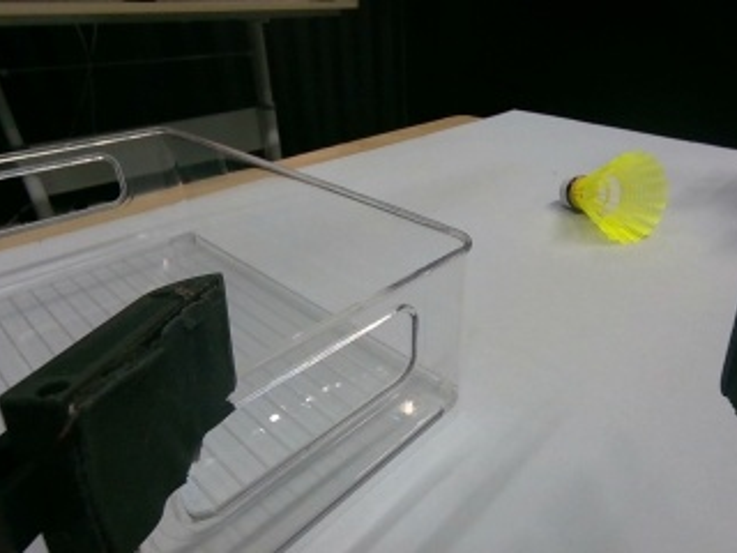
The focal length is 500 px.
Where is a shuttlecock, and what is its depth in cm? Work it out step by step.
Position in the image: (618, 197)
Endpoints: (595, 226), (653, 154)
Apparent span = √((653 − 595)² + (226 − 154)²) = 92 px
Physical span ≈ 6.4 cm
Distance = focal length × physical span ÷ apparent span = 500 × 6.4 ÷ 92 = 34.8 cm
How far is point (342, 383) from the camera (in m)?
0.16
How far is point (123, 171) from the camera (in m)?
0.32
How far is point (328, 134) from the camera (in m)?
2.55
